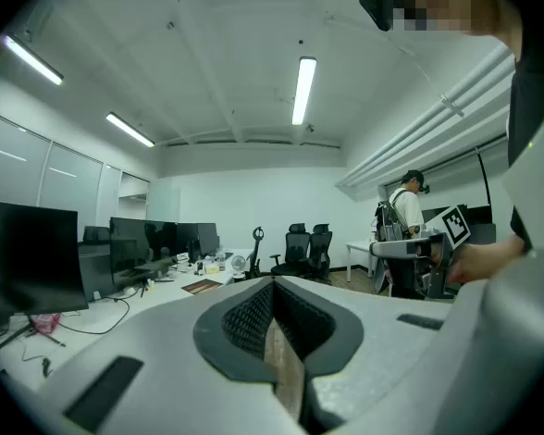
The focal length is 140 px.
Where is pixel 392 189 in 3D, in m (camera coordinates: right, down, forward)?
(2.319, -0.510, 2.164)

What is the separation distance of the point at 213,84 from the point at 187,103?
938 mm

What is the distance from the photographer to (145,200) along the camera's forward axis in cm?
291.9

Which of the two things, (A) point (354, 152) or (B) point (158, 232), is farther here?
(A) point (354, 152)

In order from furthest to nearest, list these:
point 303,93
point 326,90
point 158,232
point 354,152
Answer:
point 354,152, point 326,90, point 303,93, point 158,232

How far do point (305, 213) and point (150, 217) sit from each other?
3.883 m

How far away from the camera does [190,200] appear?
321.0cm

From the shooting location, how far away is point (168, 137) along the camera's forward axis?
308.3 cm

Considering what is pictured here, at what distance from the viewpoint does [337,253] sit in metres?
3.032

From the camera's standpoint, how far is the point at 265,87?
1893mm

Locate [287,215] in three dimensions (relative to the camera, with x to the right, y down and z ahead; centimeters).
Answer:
(34.4, -5.1, 312.8)

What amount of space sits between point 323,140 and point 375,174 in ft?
5.723

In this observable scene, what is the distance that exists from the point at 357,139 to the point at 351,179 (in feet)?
3.317

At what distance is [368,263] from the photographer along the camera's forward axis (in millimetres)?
2470

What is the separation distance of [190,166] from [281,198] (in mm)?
2641

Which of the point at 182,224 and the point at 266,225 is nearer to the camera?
the point at 182,224

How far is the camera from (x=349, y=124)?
2.714 metres

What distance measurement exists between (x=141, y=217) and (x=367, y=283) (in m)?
5.222

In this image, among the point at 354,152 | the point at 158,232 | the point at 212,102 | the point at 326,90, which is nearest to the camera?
the point at 158,232

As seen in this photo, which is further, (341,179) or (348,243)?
(341,179)

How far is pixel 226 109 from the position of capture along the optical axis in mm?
2211

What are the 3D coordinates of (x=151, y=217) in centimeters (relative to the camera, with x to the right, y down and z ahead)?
(-307.4, 3.0, 291.5)

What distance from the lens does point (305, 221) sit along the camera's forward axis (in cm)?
310.8
